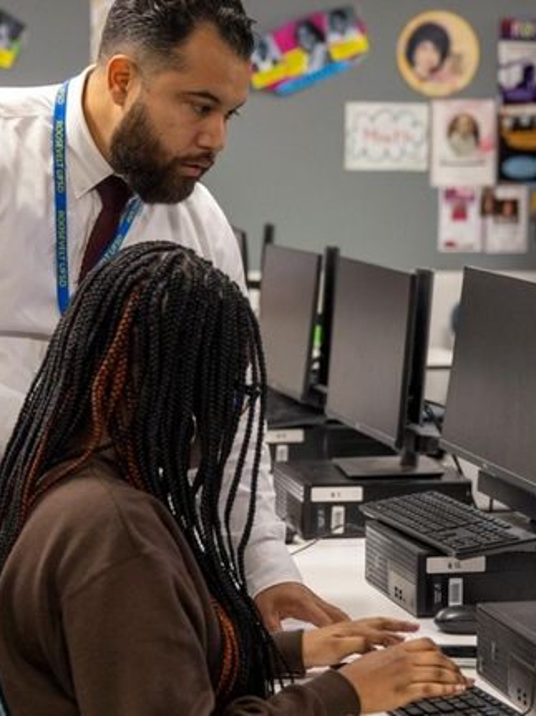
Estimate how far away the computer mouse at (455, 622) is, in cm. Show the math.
Edges: (433, 620), (477, 620)
Actual size: about 6.7 cm
Size in pixels = 477 - 433 = 44 px
Focal length: about 1700 px
Depth = focal length * actual size / size in pixels = 1700 * 6.7 / 44 = 258.9 cm
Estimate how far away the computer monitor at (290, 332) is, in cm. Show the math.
Edges: (294, 248), (281, 394)
Actual size: about 34.7 cm
Size in pixels = sqrt((294 - 281)^2 + (394 - 248)^2) = 147 px
Depth = focal length * actual size / size in pixels = 1700 * 34.7 / 147 = 401.3 cm
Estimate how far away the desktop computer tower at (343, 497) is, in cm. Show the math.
Edges: (276, 499), (473, 499)
Actual size: about 38.8 cm
Size in pixels = 473 - 276 = 197 px
Depth = focal length * actual size / size in pixels = 1700 * 38.8 / 197 = 334.8 cm
